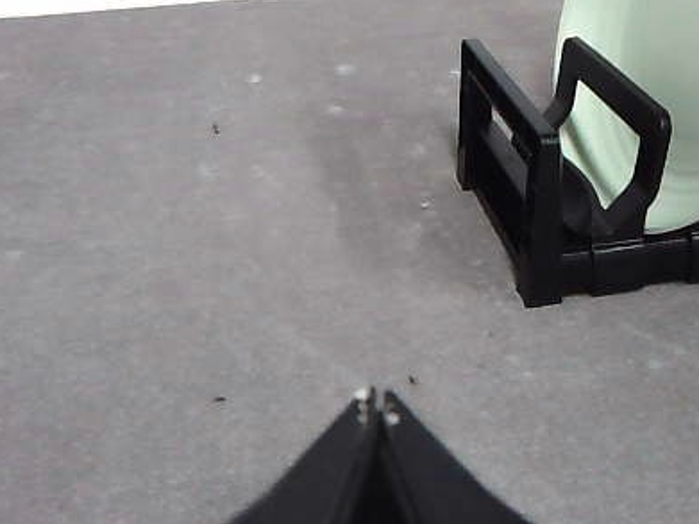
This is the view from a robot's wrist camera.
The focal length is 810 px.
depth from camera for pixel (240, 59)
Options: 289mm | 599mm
599mm
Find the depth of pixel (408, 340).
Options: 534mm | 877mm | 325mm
325mm
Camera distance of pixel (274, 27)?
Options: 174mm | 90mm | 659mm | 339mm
659mm
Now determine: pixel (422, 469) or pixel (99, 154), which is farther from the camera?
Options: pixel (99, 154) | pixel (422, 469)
pixel (99, 154)
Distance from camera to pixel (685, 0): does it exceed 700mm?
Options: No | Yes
No
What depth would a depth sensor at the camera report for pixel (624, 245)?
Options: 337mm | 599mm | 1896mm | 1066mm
337mm
